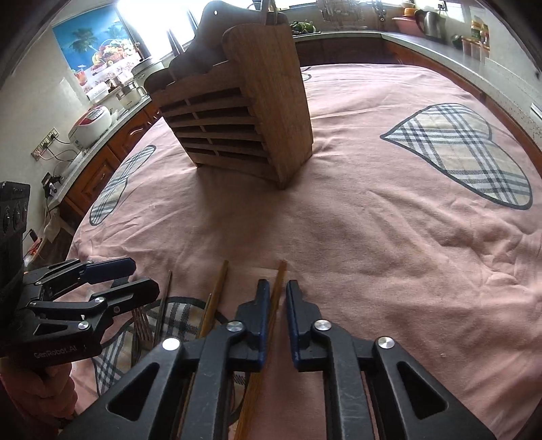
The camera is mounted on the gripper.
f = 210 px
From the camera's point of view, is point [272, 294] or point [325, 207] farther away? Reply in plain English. Out of point [325, 207] and point [272, 294], the one further from the camera is point [325, 207].
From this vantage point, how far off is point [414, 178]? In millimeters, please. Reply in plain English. Point [414, 178] appears at a camera distance of 146mm.
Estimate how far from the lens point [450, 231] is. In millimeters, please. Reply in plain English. The depth of point [450, 231] is 111mm.
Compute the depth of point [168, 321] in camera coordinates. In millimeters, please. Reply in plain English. The image puts point [168, 321] at a depth of 138mm.
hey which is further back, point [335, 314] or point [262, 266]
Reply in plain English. Out of point [335, 314] and point [262, 266], the one further from the camera is point [262, 266].
